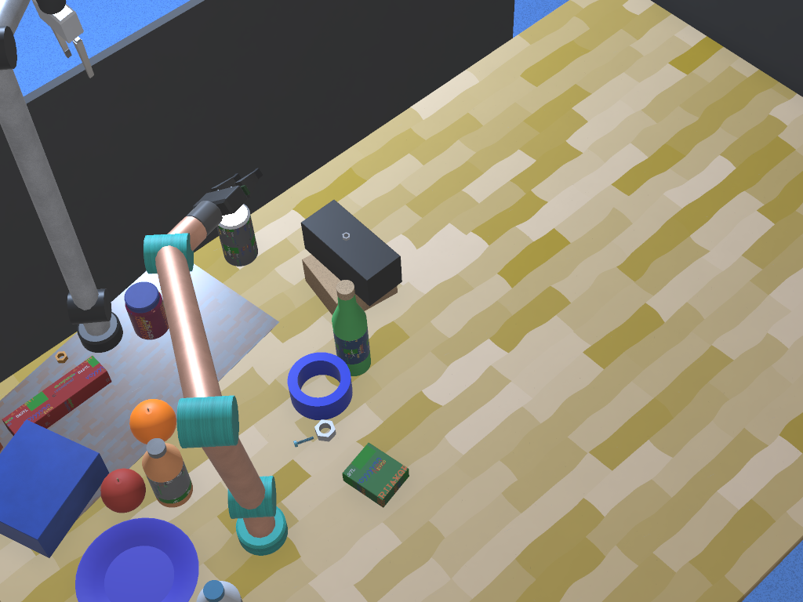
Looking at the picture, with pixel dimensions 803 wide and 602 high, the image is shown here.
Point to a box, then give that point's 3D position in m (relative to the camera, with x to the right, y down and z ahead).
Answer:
(60, 396), at (-0.597, 0.167, 2.116)

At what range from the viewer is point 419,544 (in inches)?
77.64

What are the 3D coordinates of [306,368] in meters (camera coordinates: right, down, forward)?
(-0.168, 0.120, 2.133)

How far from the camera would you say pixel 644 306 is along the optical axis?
7.315 feet

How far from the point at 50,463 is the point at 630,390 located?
3.279 feet

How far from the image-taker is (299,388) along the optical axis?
209.6cm

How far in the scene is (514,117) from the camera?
2.516m

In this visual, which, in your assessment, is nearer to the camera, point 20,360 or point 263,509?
point 263,509

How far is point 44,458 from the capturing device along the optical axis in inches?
78.93

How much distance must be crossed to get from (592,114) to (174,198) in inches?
36.79

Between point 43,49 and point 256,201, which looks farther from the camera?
point 43,49

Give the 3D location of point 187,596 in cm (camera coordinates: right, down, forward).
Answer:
(-34.0, 46.9, 191.4)

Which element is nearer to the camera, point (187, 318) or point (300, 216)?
point (187, 318)

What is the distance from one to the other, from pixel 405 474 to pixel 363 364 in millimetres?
227

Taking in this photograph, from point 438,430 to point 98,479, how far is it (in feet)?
1.915

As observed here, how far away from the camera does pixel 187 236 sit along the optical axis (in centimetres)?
190.4

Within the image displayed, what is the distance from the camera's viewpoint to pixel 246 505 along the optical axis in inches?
72.20

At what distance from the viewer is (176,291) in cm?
176.4
